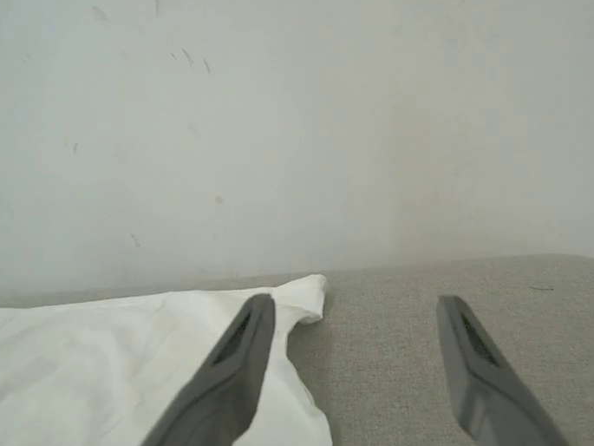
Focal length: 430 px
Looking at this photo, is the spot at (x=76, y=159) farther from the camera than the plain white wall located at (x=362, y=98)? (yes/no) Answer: yes
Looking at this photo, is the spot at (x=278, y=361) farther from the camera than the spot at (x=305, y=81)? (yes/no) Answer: no
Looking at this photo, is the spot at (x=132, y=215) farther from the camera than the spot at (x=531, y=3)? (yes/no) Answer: yes
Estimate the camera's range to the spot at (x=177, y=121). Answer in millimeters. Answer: 505 millimetres
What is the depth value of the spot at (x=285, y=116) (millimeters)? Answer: 486 millimetres
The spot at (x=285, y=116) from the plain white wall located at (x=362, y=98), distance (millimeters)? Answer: 86 millimetres
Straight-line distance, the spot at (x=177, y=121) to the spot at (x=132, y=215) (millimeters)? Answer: 141 millimetres
